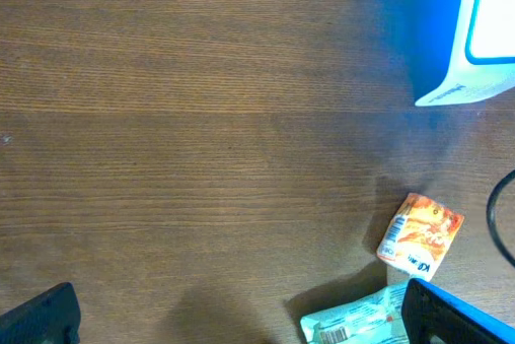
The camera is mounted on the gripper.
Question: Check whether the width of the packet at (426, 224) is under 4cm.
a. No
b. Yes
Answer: a

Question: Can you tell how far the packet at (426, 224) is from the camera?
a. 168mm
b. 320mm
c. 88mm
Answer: b

